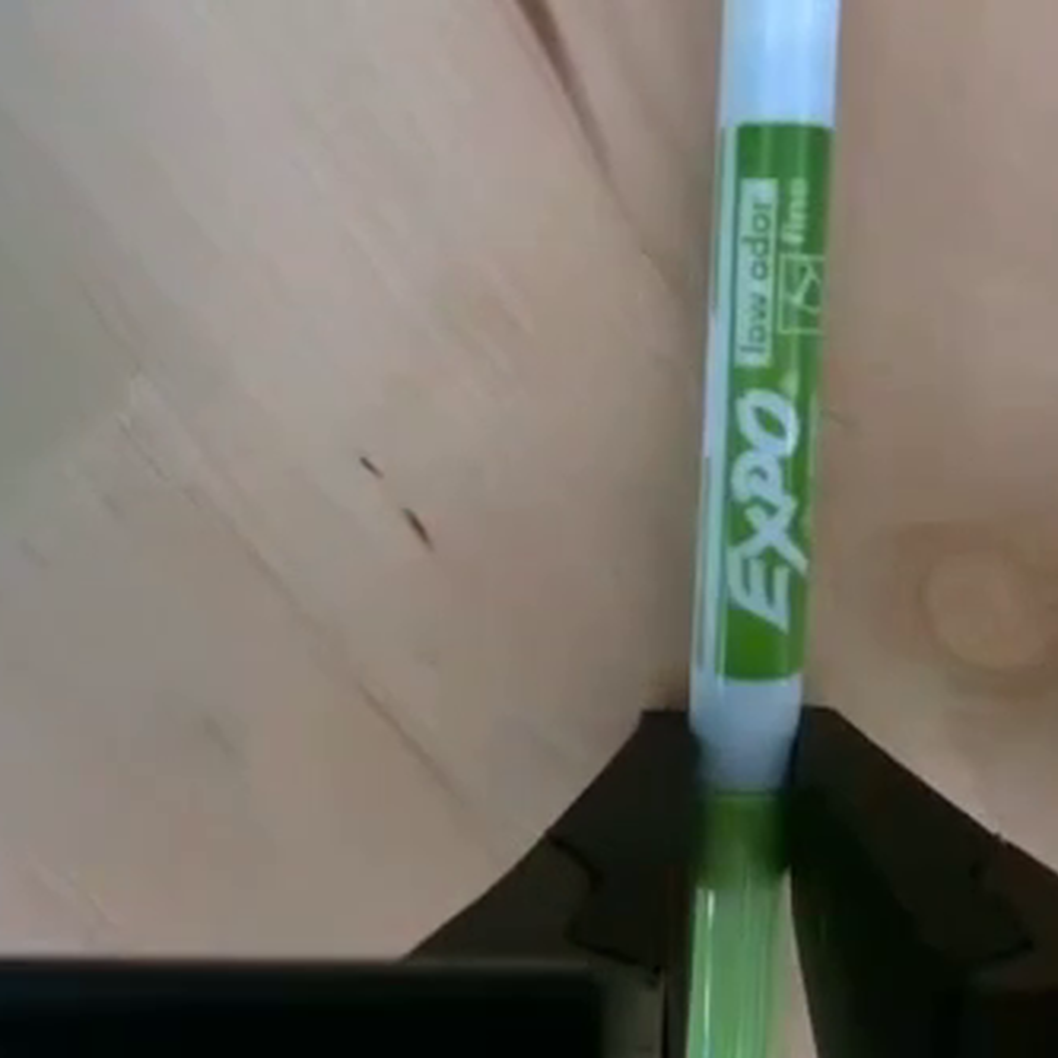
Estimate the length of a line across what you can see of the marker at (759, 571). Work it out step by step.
Physical size ≈ 1.0 cm
Opposite edges: (697, 568), (805, 574)
Apparent size = √((805 - 697)² + (574 - 568)²) = 108 px
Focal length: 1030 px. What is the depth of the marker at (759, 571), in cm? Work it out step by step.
Distance from the camera = focal length · physical size / apparent size = 1030 · 1.0 / 108 = 9.5 cm
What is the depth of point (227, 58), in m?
0.093
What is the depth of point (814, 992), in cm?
9.0
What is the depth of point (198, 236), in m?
0.096
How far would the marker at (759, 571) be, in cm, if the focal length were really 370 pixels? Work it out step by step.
Distance from the camera = focal length · physical size / apparent size = 370 · 1.0 / 108 = 3.4 cm
